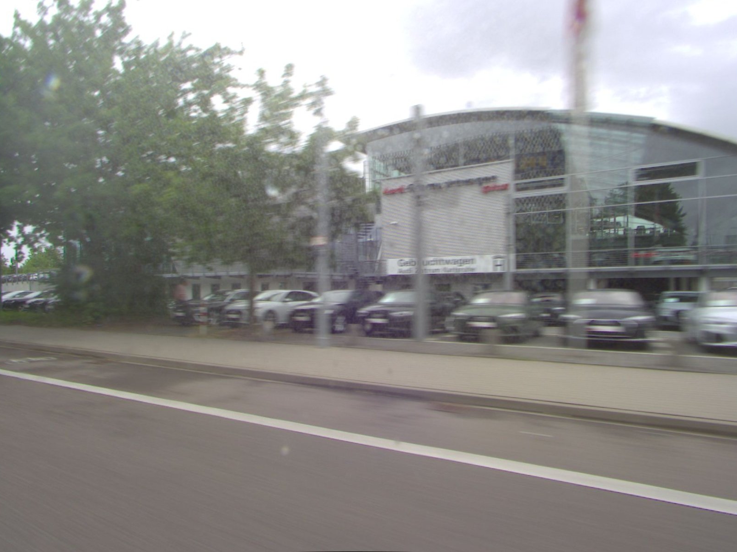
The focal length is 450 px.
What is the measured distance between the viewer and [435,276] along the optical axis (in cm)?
2951

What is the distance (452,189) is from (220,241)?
19.6 meters

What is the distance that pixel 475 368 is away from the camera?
305 inches

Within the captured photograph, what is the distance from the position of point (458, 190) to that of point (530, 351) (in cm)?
2021

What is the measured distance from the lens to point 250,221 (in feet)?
35.3

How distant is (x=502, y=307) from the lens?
11.8 m

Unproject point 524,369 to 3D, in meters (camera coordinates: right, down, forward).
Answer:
(2.56, 1.48, 7.53)

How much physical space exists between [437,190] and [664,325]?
14913mm

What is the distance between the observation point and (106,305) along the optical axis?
699 inches

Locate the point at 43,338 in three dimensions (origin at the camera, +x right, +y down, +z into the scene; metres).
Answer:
(-9.41, 1.74, 12.77)

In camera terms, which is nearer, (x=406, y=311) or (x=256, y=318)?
(x=406, y=311)

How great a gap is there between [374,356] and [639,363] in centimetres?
472

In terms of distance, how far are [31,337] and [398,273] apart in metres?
20.4

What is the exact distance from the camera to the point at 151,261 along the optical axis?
21982 millimetres

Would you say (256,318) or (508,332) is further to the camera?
(256,318)

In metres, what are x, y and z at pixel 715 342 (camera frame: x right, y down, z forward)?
(7.03, 1.31, 9.40)

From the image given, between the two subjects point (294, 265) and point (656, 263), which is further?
point (656, 263)

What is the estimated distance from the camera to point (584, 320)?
10.5 meters

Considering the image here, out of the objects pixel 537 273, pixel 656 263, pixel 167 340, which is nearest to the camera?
pixel 167 340

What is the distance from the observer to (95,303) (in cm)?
1729

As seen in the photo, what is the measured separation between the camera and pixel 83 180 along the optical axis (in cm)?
1282

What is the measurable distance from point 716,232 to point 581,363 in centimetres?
3553

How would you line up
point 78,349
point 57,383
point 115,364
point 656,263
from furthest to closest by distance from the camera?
point 656,263 > point 78,349 > point 115,364 > point 57,383
